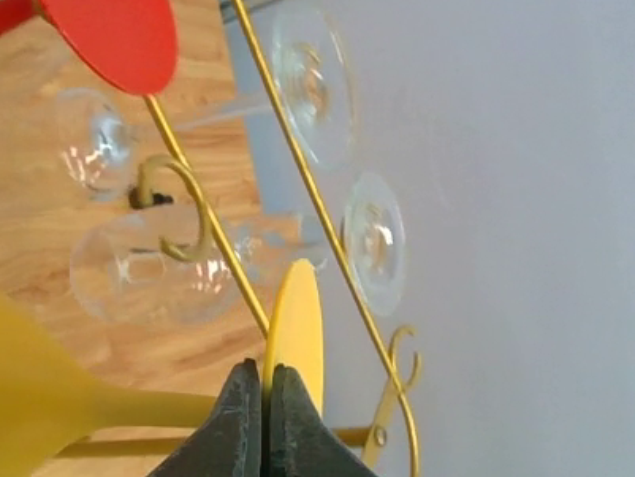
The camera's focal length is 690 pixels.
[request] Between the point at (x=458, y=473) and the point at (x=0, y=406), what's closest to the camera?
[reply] point at (x=0, y=406)
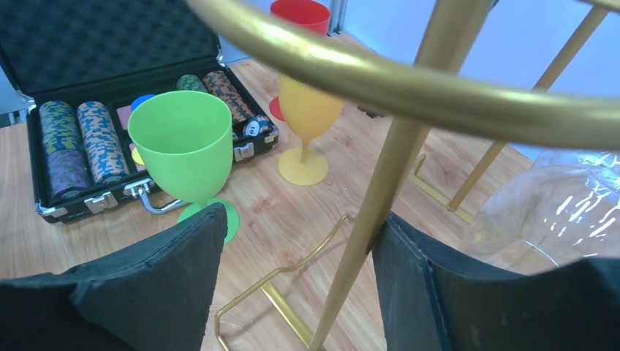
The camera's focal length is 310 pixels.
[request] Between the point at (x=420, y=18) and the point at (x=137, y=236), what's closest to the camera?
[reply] point at (x=137, y=236)
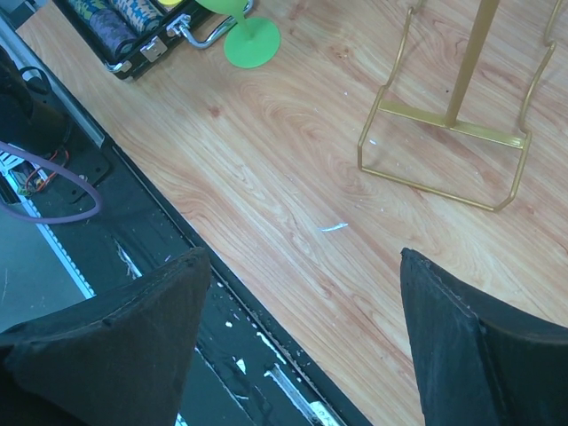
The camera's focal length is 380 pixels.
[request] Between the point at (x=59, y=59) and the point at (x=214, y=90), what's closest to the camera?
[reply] point at (x=214, y=90)
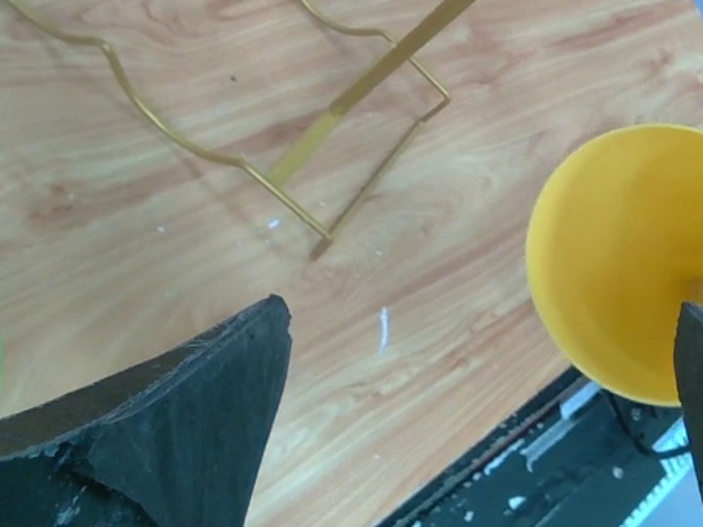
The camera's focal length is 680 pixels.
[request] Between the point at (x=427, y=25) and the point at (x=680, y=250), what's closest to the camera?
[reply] point at (x=680, y=250)
